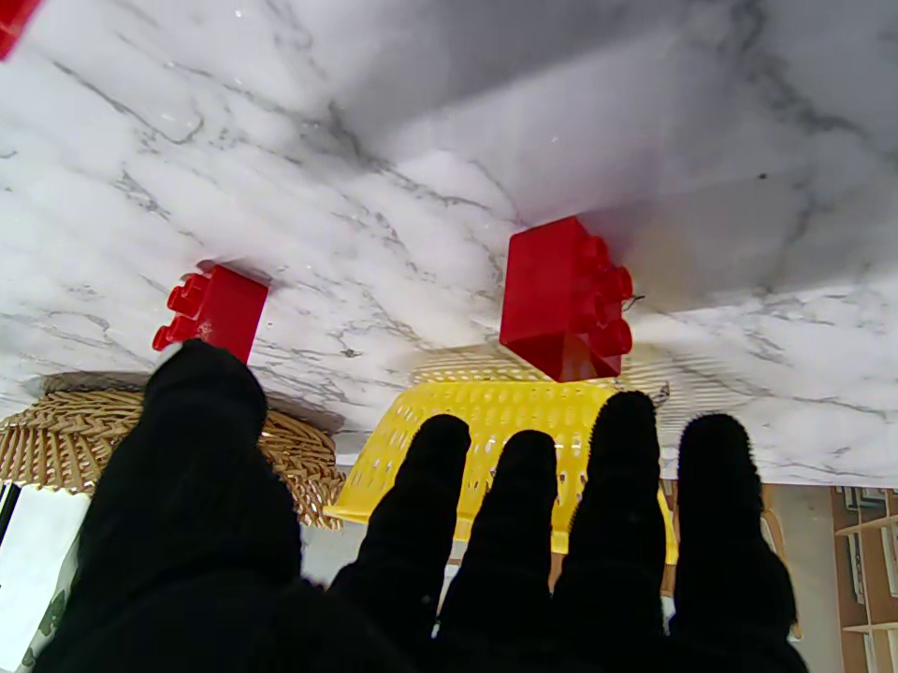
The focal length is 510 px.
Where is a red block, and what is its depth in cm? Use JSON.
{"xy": [567, 288], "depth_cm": 12.1}
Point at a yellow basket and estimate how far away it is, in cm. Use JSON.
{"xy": [505, 408], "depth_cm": 21.9}
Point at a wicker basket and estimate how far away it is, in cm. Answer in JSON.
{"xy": [56, 440], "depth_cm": 32.6}
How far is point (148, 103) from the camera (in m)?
0.11
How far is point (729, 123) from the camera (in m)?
0.10
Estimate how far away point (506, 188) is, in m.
0.12
